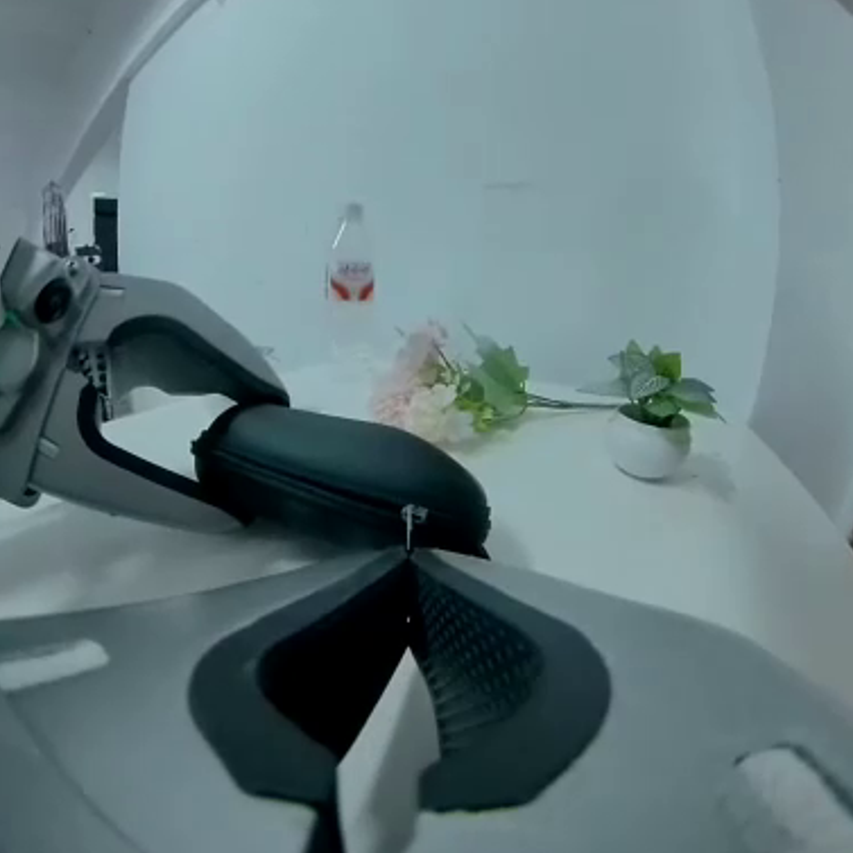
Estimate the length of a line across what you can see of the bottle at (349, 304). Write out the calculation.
Physical size ≈ 19.5 cm
Endpoints: (349, 204), (349, 360)
Size in the image = 360 − 204 = 156 px
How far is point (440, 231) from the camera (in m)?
0.587
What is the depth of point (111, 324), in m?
0.121
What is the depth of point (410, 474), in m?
0.129
